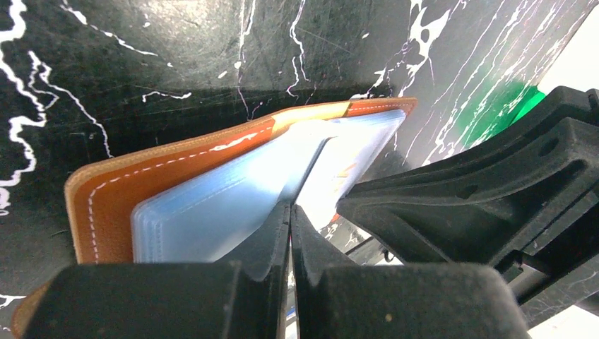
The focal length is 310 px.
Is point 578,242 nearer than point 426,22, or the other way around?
point 578,242

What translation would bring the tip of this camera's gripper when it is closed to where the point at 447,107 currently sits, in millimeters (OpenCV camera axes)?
(115, -65, 73)

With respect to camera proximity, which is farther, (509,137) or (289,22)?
(509,137)

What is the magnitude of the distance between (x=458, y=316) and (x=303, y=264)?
48 millimetres

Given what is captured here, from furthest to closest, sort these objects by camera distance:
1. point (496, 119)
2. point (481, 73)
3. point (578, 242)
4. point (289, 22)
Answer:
1. point (496, 119)
2. point (481, 73)
3. point (578, 242)
4. point (289, 22)

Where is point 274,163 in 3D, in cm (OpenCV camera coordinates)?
(-0.7, -0.3, 11.5)

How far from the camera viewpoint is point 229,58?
0.285ft

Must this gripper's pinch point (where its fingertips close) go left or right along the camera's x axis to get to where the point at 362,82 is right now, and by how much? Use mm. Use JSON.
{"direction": "right", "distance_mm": 32}

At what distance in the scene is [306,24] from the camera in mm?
95

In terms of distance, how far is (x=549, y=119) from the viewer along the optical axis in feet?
0.408

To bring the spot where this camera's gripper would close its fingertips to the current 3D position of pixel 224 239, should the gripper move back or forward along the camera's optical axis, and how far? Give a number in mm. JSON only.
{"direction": "back", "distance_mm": 35}

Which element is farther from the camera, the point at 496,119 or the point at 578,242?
the point at 496,119

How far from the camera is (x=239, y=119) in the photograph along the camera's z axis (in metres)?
0.105

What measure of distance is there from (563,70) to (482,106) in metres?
0.153

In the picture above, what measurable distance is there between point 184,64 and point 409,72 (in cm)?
11.7

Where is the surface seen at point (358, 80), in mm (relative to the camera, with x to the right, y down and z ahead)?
(28, -40, 132)

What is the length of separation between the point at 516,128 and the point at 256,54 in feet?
0.413

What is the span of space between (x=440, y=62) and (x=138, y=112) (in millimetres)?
156

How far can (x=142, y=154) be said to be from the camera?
0.079 meters

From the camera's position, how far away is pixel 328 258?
8.1 cm

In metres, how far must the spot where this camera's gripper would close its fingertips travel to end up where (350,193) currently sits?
0.050

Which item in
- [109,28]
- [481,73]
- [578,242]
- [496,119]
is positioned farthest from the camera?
[496,119]

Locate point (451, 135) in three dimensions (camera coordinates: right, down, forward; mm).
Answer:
(144, -33, 278)

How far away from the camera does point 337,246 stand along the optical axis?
0.294m

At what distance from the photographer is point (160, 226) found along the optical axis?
84 mm

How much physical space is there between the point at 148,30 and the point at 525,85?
1.242 ft

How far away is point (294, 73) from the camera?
10.6 cm
